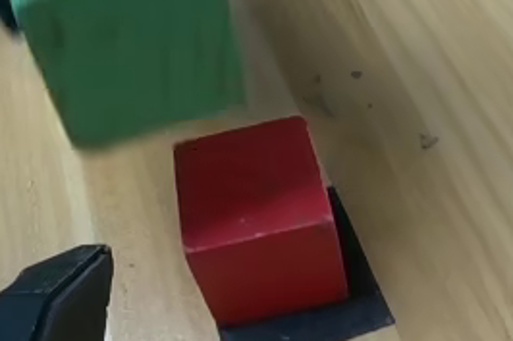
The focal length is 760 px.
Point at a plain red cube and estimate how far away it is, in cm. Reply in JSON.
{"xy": [261, 237], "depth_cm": 19.7}
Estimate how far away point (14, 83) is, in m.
0.31
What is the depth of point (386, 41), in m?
0.29
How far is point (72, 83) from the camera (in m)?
0.16
